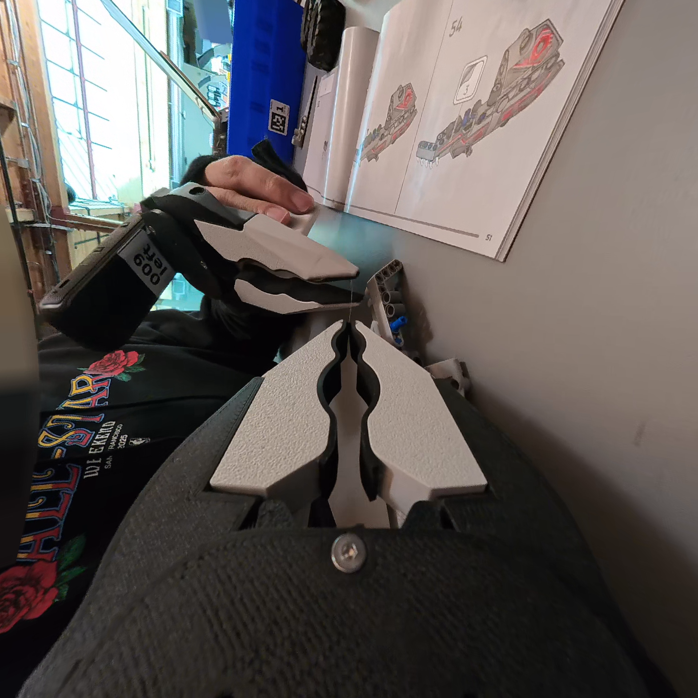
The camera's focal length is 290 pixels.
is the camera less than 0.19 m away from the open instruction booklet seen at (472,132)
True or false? true
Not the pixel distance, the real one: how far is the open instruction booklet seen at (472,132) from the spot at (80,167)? 6.500 m
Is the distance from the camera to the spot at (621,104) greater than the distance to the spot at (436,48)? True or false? false
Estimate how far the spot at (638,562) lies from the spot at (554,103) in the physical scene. 0.147 m
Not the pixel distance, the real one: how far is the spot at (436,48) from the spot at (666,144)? 0.147 m
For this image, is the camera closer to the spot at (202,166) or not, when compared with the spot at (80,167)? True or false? true
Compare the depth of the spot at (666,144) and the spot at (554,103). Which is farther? the spot at (554,103)
